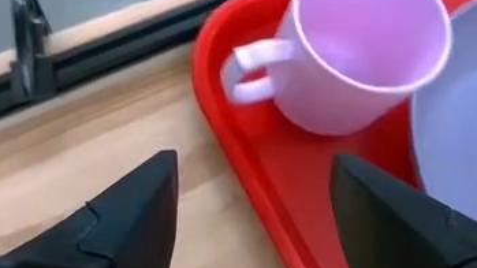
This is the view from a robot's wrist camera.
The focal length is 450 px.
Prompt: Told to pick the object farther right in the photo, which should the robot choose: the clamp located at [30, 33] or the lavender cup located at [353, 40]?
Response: the lavender cup

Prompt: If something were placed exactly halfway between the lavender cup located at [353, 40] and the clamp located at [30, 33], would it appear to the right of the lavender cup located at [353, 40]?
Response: no

